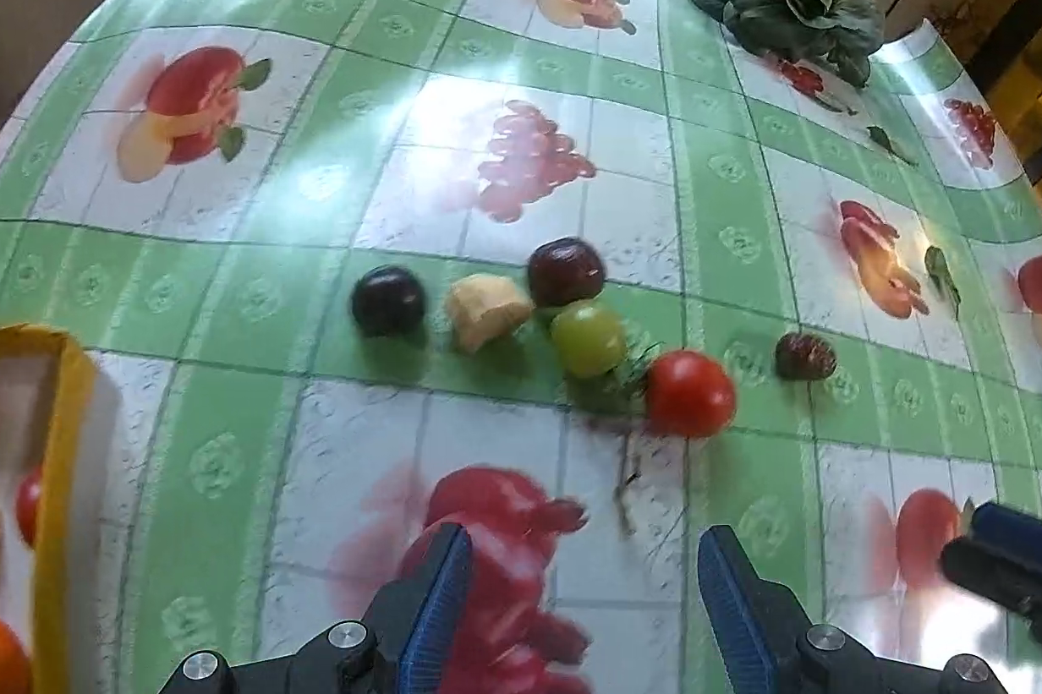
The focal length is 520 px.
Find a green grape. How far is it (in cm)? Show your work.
Pixel: (589, 337)
Edge pixels: (578, 305), (603, 375)
Apparent size = √((603 − 578)² + (375 − 305)²) = 74 px
Real size ≈ 2.6 cm
Depth = focal length × real size / apparent size = 520 × 2.6 / 74 = 18.3 cm
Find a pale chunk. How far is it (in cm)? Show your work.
Pixel: (485, 308)
Edge pixels: (449, 324), (523, 291)
Apparent size = √((523 − 449)² + (324 − 291)²) = 81 px
Real size ≈ 2.8 cm
Depth = focal length × real size / apparent size = 520 × 2.8 / 81 = 18.0 cm
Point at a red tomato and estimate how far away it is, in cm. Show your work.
Pixel: (690, 394)
Edge pixels: (645, 394), (736, 394)
Apparent size = 736 − 645 = 91 px
Real size ≈ 3.3 cm
Depth = focal length × real size / apparent size = 520 × 3.3 / 91 = 18.9 cm
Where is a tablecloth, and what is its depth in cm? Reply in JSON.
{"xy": [437, 115], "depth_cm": 23.2}
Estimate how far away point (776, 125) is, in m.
0.301
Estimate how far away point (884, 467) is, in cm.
21.4
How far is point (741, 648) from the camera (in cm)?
8.5
